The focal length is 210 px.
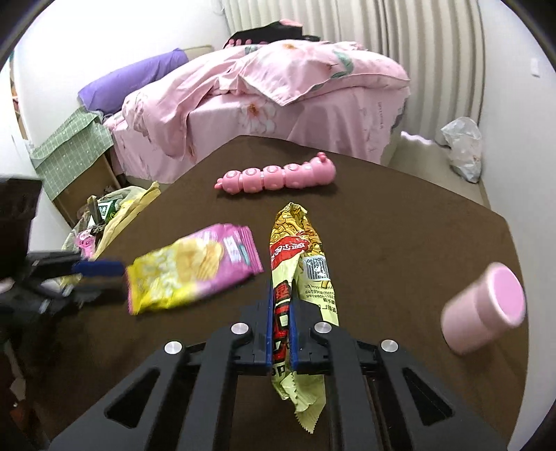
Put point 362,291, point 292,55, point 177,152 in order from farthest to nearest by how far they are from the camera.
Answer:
point 177,152 > point 292,55 > point 362,291

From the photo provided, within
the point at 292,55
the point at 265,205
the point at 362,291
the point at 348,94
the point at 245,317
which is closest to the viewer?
the point at 245,317

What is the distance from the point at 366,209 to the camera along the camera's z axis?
0.229 metres

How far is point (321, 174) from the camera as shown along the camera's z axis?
242 millimetres

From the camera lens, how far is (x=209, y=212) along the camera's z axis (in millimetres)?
240

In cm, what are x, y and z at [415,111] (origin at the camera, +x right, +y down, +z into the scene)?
(122.1, -108.3, 138.8)

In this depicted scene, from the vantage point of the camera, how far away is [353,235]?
207 millimetres

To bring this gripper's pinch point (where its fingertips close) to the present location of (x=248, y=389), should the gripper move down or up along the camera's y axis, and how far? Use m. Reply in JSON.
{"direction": "down", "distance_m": 0.072}

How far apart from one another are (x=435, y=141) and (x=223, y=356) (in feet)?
7.174

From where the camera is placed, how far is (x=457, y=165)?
1.065 metres

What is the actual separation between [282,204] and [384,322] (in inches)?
6.36

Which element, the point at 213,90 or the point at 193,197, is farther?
the point at 213,90

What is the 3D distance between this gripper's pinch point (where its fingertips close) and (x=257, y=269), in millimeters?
60

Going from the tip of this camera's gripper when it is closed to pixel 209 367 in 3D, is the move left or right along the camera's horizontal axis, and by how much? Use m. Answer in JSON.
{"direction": "left", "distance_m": 0.023}

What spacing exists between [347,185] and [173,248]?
215mm

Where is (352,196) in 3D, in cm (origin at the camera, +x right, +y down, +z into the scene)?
(9.0, -4.5, 24.5)

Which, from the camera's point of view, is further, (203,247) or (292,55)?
(292,55)

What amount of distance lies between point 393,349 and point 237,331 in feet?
0.195

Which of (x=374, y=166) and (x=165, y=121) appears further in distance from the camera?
(x=165, y=121)

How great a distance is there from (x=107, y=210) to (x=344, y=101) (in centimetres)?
50.9

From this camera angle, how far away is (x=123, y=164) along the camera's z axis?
1.227 meters

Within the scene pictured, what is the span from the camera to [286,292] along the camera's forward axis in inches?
4.03

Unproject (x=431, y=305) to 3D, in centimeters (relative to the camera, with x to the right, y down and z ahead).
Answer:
(13.6, 6.4, 14.8)

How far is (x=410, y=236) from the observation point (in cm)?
20.0

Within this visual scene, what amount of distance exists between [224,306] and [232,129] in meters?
0.411

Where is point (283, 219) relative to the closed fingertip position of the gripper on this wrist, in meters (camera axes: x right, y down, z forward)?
(0.003, -0.046, 0.013)

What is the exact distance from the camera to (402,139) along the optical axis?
1.510 m
